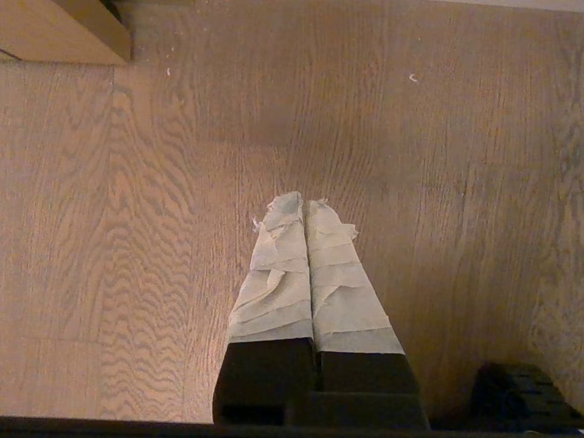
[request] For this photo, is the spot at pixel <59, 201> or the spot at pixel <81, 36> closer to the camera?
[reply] the spot at pixel <81, 36>
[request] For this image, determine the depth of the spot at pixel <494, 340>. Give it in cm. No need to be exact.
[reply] about 61 cm
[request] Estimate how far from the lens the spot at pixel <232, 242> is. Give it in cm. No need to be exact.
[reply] about 58 cm
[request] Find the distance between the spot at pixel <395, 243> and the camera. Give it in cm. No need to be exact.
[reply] about 59 cm
